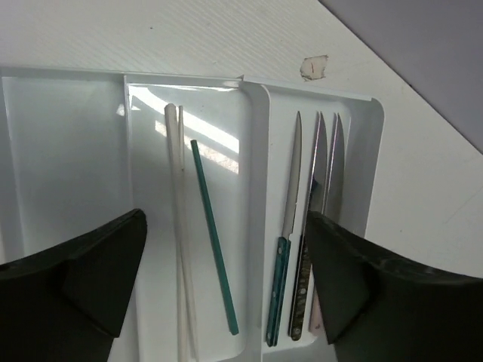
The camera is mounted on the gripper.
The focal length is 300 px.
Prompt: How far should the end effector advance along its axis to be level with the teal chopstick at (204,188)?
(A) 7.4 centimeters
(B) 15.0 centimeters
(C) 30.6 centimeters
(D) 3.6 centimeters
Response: A

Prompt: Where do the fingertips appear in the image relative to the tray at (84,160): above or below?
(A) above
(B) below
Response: B

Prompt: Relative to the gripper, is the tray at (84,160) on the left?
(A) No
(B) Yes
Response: B

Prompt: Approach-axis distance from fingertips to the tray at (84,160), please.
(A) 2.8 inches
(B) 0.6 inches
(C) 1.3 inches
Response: A

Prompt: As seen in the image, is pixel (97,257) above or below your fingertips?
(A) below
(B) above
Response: A

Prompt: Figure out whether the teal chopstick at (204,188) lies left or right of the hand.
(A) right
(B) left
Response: B

